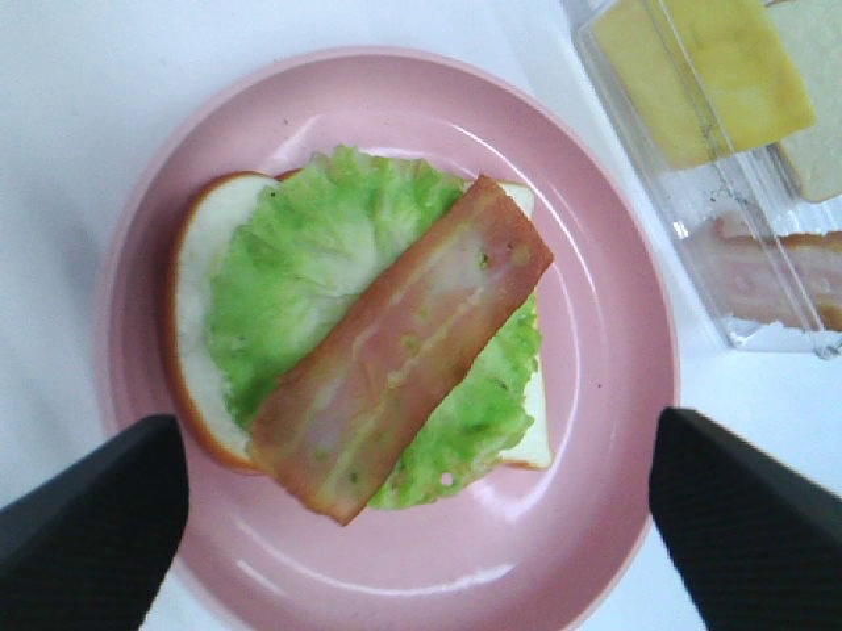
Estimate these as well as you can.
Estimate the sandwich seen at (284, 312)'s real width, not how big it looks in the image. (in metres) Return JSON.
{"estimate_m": 0.128}
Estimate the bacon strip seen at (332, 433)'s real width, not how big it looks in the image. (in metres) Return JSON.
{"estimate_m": 0.043}
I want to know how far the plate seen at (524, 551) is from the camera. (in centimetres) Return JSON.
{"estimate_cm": 24.5}
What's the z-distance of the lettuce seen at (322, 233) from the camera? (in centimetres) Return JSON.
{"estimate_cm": 21.0}
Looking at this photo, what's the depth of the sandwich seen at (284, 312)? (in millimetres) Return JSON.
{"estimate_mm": 201}
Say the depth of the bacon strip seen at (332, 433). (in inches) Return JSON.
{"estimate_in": 7.7}
